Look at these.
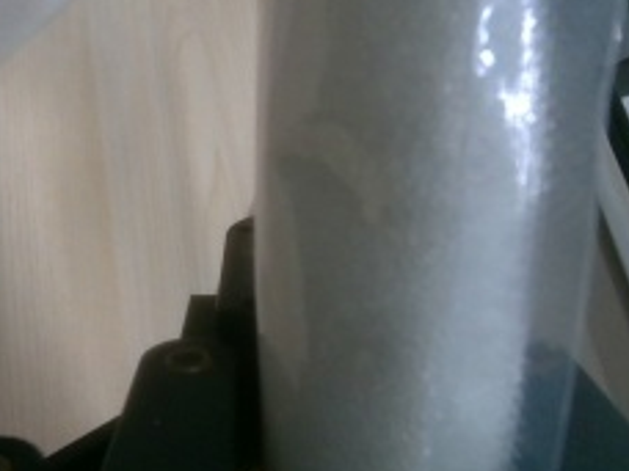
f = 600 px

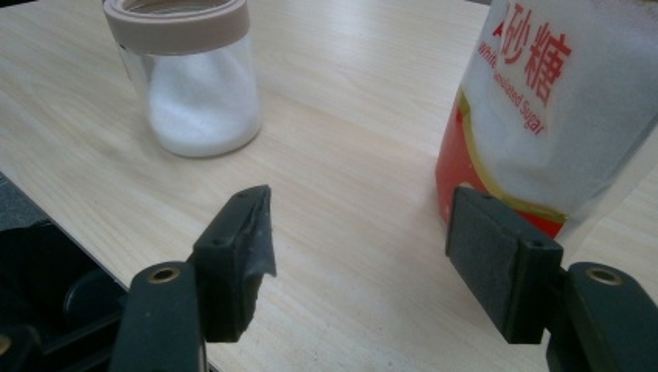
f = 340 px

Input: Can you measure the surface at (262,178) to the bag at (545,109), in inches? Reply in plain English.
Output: Best guess: 6.4 in.
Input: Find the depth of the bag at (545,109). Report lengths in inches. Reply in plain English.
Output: Its depth is about 4.5 in.
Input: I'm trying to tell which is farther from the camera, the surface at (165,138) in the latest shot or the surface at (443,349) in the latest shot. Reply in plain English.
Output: Looks like the surface at (165,138) in the latest shot.
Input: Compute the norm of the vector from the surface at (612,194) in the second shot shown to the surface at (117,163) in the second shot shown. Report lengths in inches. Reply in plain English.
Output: ~10.7 in
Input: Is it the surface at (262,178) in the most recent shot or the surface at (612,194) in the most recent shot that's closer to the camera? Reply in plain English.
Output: the surface at (612,194) in the most recent shot
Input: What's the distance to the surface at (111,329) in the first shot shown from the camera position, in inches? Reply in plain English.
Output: Somewhere near 7.7 in.
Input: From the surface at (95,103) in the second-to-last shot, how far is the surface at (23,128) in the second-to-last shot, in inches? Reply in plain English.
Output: approx 1.5 in
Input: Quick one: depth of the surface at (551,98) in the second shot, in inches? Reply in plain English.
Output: It's 4.3 in away.
